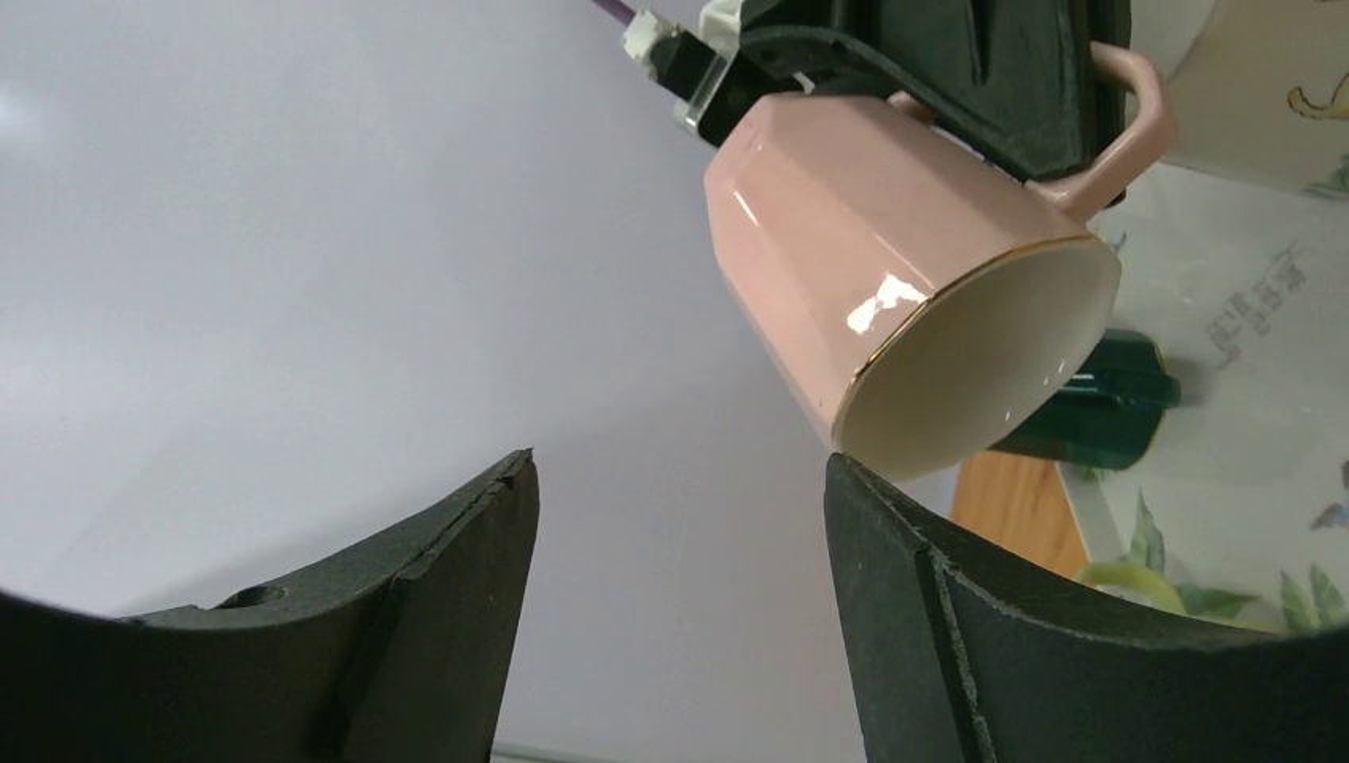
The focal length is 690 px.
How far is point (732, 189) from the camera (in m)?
0.202
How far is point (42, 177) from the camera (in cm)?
61.8
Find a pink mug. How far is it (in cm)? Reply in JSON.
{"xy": [920, 271], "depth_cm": 15.2}
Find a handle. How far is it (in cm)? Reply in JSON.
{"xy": [1088, 189], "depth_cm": 15.9}
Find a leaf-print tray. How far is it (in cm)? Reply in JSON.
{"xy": [1224, 512], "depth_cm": 32.0}
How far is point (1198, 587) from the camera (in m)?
0.329
